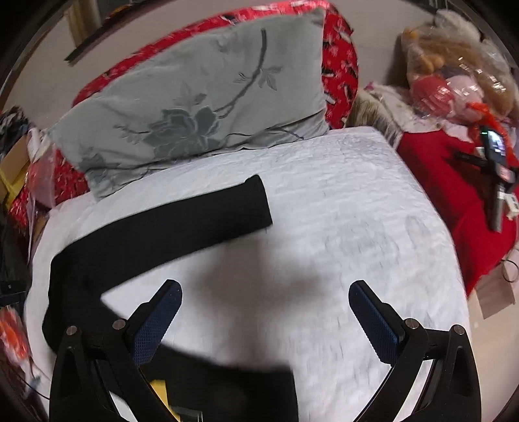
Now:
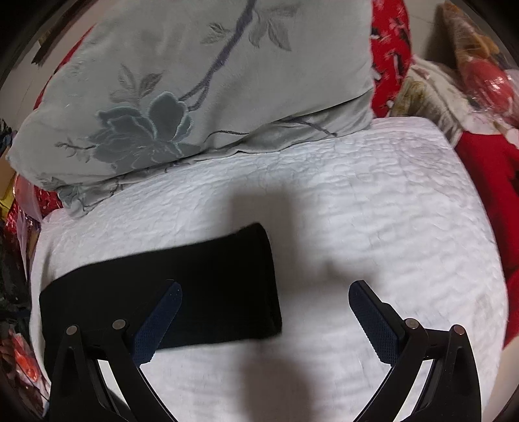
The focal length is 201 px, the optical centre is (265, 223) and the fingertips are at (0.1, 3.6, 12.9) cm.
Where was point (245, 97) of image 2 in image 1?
[252, 113]
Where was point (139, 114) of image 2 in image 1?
[189, 115]
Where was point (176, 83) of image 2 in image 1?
[214, 101]
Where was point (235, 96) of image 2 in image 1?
[247, 113]
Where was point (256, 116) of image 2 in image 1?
[257, 125]
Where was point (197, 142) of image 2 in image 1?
[219, 139]
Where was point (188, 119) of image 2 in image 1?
[217, 123]
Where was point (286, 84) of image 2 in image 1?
[274, 107]
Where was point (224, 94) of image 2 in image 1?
[241, 111]
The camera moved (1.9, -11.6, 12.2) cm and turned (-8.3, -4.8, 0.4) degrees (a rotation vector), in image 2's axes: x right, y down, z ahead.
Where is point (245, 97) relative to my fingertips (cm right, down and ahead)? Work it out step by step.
Match in image 1: (252, 113)
Lens distortion: too large to triangulate
Depth by eye ≈ 15.7 cm
Right of the camera ≈ -1.8 cm
Down from the camera ≈ -11.5 cm
Offset = (right, down, depth) - fingertips = (-1.8, -11.5, 15.7) - (0.1, 3.6, 12.9) = (-1.9, -15.1, 2.8) cm
Would the fingertips close on that exact spot? no
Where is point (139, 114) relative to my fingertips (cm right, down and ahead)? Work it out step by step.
Match in image 1: (189, 115)
Lens distortion: too large to triangulate
Depth by eye ≈ 15.3 cm
Right of the camera ≈ -12.9 cm
Down from the camera ≈ -11.2 cm
Offset = (right, down, depth) - fingertips = (-12.9, -11.2, 15.3) - (0.1, 3.6, 12.9) = (-13.0, -14.8, 2.4) cm
Would the fingertips close on that exact spot? no
